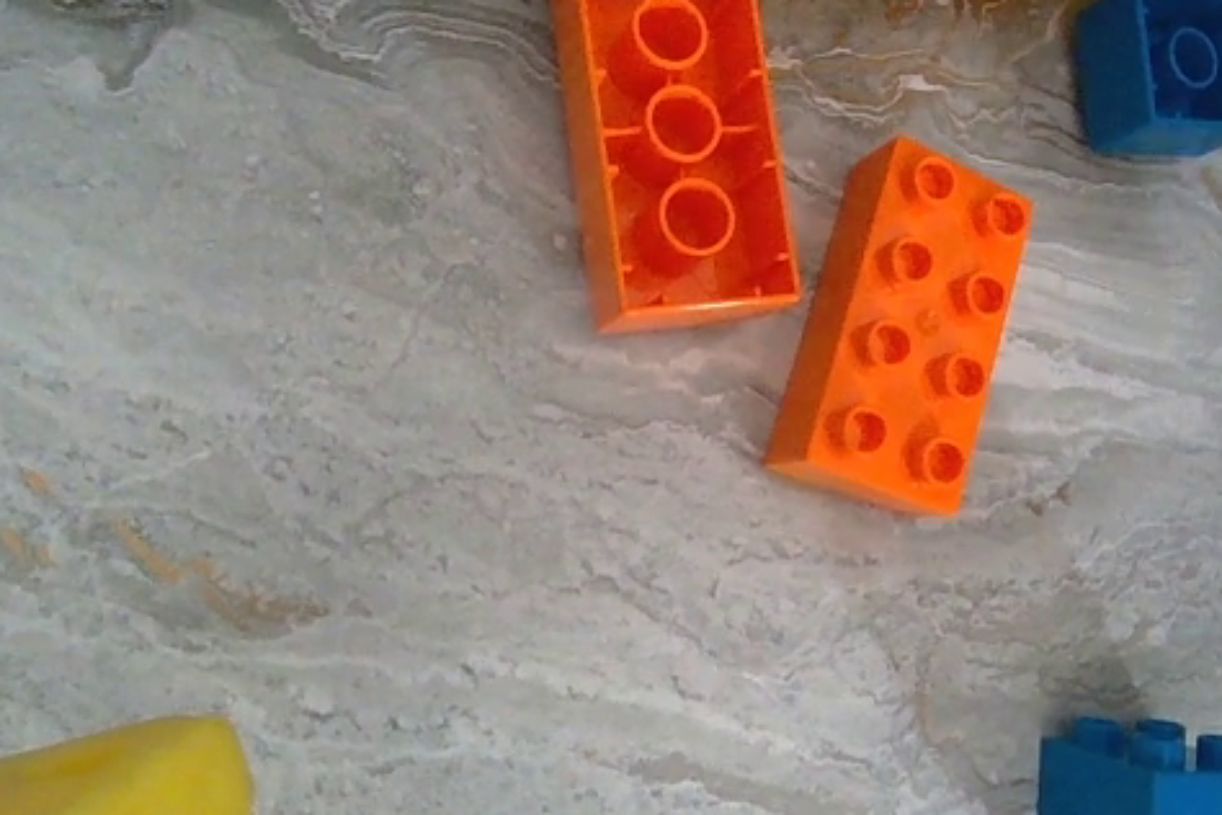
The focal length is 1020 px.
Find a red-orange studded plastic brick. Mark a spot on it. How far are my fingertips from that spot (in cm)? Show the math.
Where the fingertips would meet: at (748, 776), depth ≈ 9.3 cm
Red-orange studded plastic brick: at (679, 176), depth ≈ 17.0 cm
Forward = object depth − fingertip depth = 17.0 − 9.3 = 7.7 cm
Right of the fingertips ≈ -1.1 cm
Down from the fingertips ≈ -7.2 cm
Straight-line distance = √(forward² + right² + down²) = √(7.7² + (-1.1)² + (-7.2)²) = 10.6 cm
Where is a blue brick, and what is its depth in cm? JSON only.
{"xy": [1161, 47], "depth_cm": 20.8}
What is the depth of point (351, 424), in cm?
16.5
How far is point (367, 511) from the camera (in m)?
0.164
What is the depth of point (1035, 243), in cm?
21.7
